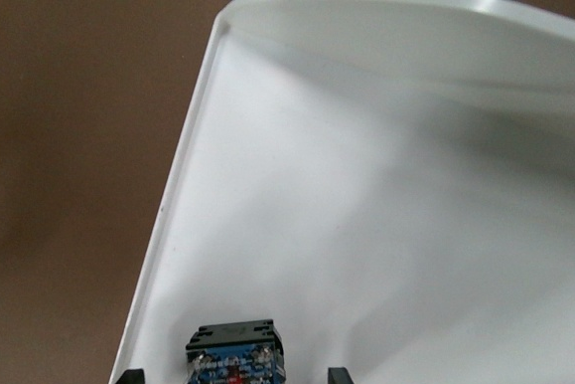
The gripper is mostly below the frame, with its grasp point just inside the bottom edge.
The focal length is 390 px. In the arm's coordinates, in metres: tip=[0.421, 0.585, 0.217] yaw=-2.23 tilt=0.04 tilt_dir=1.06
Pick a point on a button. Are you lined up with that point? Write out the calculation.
Button: at (234, 376)
Spot straight below the gripper: (236, 380)
Error right in the picture ≈ 0.002 m
Error up in the picture ≈ 0.014 m
Picture right, in the arm's axes = (cos(yaw), sin(yaw)) = (cos(-2.23), sin(-2.23)) = (-0.612, -0.790)
Picture up, in the arm's axes = (-sin(yaw), cos(yaw)) = (0.790, -0.612)
Move = error right × picture right + error up × picture up = 0.002 × (-0.612, -0.790) + 0.014 × (0.790, -0.612) = (0.010, -0.010) m
Goal = tip + move = (0.421, 0.585) + (0.010, -0.010) = (0.431, 0.575) m
Length of the move = √(0.010² + (-0.010)²) = 0.014 m
Lined up (within 0.02 m)? 0.014 < 0.02, so yes
